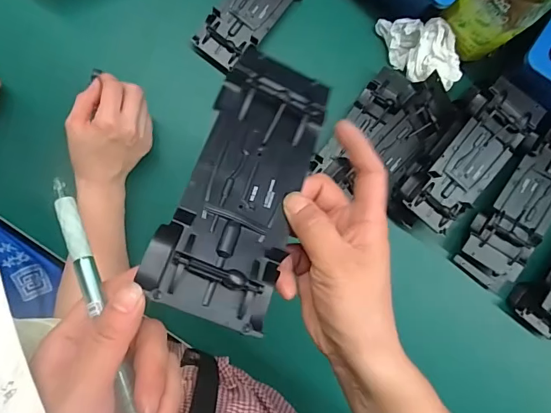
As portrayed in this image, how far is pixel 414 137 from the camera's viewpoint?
1.686ft

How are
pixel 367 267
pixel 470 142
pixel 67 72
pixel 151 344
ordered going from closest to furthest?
pixel 151 344
pixel 367 267
pixel 470 142
pixel 67 72

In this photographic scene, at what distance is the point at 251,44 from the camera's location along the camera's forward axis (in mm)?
538

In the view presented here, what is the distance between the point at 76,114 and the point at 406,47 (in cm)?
40.3

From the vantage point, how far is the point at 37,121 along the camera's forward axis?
56.1cm

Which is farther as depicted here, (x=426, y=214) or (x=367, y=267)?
(x=426, y=214)

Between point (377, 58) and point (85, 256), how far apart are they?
1.537 feet

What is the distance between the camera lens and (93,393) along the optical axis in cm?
20.3

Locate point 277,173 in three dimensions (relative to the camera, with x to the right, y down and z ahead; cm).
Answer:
(0.1, -2.2, 28.1)

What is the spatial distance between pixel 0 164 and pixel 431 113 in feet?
1.77

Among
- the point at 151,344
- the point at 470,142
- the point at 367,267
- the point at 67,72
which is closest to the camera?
the point at 151,344

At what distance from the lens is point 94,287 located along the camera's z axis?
0.24 m

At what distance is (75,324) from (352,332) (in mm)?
152

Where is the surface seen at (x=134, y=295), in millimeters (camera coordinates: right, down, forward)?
(-71, 45, 217)

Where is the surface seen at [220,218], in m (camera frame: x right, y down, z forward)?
(-0.032, 0.007, 0.256)

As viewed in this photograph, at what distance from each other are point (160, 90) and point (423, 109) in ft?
1.06

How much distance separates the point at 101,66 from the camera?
21.79 inches

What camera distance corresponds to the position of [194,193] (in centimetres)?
25.4

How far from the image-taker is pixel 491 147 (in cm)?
50.8

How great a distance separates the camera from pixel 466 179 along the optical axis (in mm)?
512

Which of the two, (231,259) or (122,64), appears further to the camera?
(122,64)

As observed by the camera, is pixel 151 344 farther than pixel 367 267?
No

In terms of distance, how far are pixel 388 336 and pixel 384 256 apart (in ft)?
0.17
